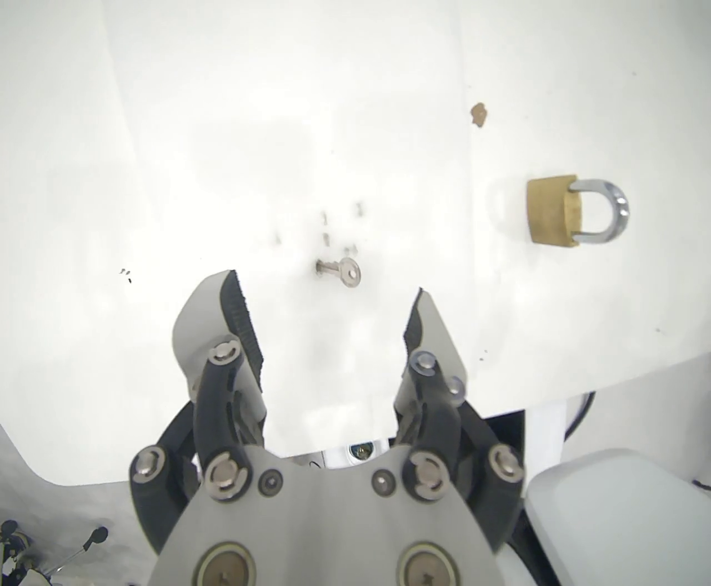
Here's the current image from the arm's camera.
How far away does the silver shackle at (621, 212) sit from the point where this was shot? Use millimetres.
129 mm

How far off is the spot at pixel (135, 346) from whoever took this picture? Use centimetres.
18.9 cm

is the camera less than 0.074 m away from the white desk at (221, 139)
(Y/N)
N

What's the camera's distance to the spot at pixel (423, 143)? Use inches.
6.6 in

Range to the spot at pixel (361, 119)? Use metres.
0.159 m

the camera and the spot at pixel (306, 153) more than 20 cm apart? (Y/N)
N

